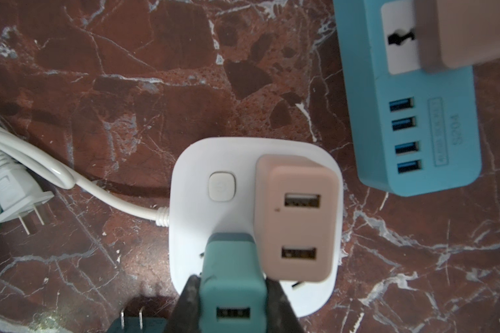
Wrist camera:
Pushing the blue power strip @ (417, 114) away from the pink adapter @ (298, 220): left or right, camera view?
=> Right
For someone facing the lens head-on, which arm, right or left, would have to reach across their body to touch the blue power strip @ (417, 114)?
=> Right
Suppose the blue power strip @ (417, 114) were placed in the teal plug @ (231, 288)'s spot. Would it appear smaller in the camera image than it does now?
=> No
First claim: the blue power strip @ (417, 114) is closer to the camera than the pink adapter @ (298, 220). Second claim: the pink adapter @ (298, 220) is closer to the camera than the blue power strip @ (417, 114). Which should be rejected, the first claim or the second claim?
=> The first claim
